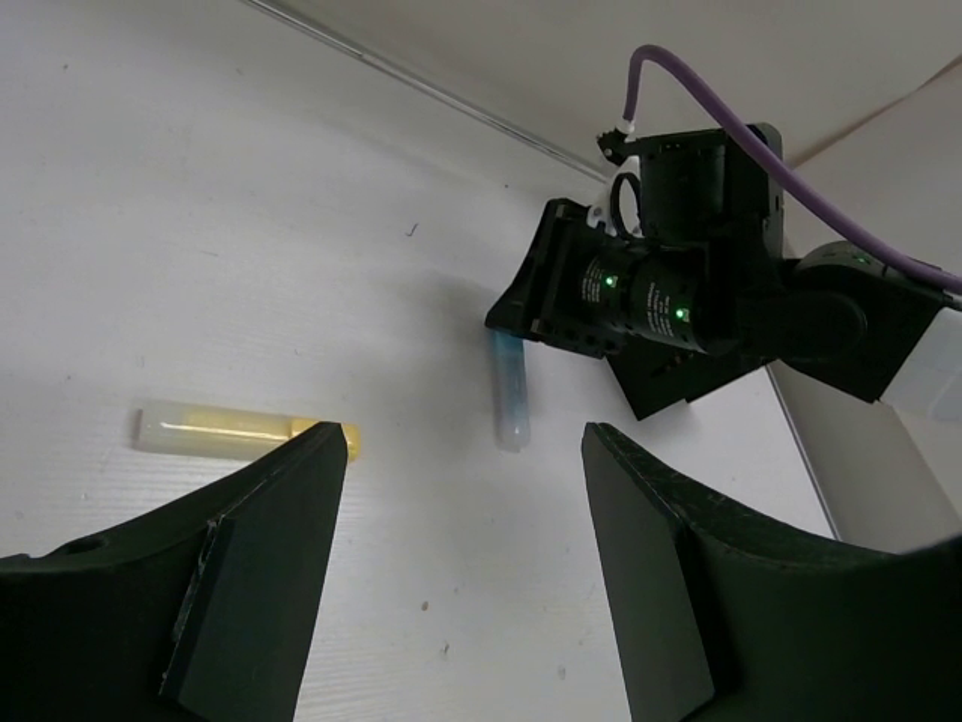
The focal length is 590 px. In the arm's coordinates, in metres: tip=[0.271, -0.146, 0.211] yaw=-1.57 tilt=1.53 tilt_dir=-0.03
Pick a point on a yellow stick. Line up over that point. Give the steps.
Yellow stick: pixel (224, 433)
Where the gripper would land: (233, 604)
Error right in the image ≈ -0.027 m
Error up in the image ≈ 0.080 m
Image right, in the arm's axes = (cos(yaw), sin(yaw)) = (cos(-1.57), sin(-1.57)) = (0.001, -1.000)
Image up, in the arm's axes = (-sin(yaw), cos(yaw)) = (1.000, 0.001)
Move = error right × image right + error up × image up = -0.027 × (0.001, -1.000) + 0.080 × (1.000, 0.001) = (0.080, 0.027) m
New position = tip + move = (0.271, -0.146) + (0.080, 0.027) = (0.351, -0.119) m
Length of the move = √(0.080² + 0.027²) = 0.084 m
Lined up before the move (within 0.02 m)? 0.084 ≥ 0.02, so no
